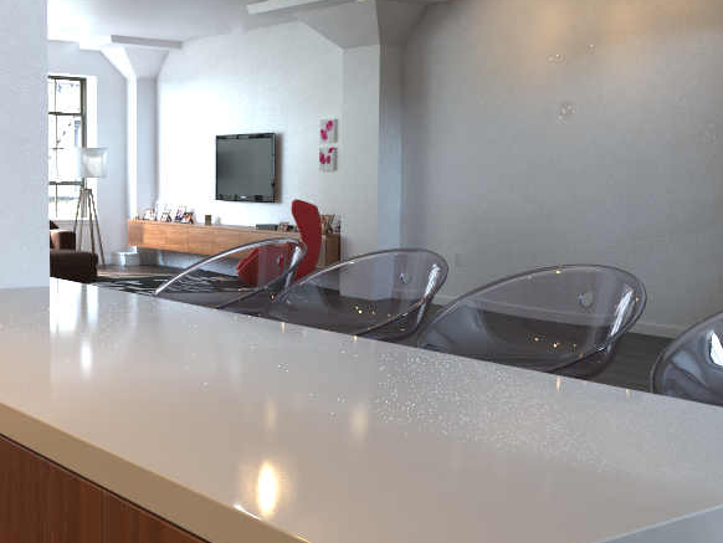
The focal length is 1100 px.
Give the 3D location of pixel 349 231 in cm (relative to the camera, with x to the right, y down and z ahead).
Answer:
(-12, -41, 1135)

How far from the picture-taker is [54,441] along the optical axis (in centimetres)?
153

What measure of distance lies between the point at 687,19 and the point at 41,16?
625cm

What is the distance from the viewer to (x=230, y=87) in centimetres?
1360

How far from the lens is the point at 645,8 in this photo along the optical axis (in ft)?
28.7

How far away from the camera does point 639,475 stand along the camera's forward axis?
1.32m

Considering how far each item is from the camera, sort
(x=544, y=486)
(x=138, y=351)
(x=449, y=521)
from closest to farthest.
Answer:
(x=449, y=521)
(x=544, y=486)
(x=138, y=351)

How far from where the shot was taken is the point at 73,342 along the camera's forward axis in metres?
2.30

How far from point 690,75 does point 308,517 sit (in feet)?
26.1

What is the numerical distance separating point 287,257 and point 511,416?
1.96 metres

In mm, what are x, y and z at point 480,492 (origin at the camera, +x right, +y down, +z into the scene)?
(132, 247, 1233)

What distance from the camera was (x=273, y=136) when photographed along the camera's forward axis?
12.8m

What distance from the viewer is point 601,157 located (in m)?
9.14

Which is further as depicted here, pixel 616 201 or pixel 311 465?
pixel 616 201

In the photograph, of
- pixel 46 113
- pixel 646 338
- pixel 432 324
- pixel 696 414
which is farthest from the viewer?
pixel 646 338

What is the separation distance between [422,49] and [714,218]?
3.68 m

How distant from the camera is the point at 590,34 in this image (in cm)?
918

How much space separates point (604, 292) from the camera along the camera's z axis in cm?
250

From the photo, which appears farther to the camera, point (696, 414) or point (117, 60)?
point (117, 60)

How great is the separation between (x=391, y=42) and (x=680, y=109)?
11.1 feet

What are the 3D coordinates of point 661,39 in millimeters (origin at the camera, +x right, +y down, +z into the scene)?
(2347, -1818, 8637)

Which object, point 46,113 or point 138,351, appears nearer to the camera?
point 138,351

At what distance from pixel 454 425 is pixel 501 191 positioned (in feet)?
28.3
